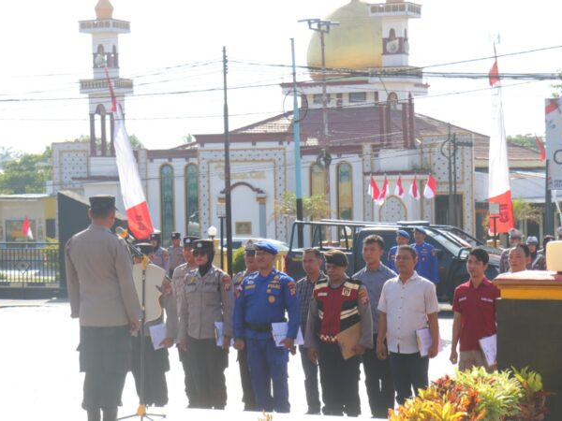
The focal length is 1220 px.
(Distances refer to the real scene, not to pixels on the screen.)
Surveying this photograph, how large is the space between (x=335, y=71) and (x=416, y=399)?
47.3 meters

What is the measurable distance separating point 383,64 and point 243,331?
45.6 m

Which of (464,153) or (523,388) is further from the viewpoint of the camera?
(464,153)

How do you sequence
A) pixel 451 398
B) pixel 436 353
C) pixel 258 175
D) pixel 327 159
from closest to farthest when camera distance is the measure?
pixel 451 398
pixel 436 353
pixel 327 159
pixel 258 175

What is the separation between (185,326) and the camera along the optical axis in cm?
1167

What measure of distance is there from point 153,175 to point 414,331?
1846 inches

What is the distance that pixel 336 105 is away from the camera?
2290 inches

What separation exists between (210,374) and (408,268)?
240 centimetres

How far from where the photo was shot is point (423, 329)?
10.3m

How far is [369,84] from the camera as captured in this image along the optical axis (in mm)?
56516

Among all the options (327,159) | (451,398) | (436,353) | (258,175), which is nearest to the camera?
(451,398)

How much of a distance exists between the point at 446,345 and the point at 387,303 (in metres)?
7.21

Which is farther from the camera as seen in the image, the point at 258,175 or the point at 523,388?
the point at 258,175

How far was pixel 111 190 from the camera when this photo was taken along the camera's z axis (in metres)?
58.4

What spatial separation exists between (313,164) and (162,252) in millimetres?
30680

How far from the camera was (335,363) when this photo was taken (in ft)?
35.4

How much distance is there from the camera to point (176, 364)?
16.6 meters

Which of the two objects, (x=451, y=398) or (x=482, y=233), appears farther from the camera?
(x=482, y=233)

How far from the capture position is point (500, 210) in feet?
88.0

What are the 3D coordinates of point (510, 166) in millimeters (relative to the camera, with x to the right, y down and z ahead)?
(11932, -2309, 63233)

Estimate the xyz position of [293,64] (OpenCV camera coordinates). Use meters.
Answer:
(0.40, -4.64, 38.62)

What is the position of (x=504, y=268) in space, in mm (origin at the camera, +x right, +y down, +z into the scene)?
(3307, 853, 18039)

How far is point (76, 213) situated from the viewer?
32.9m
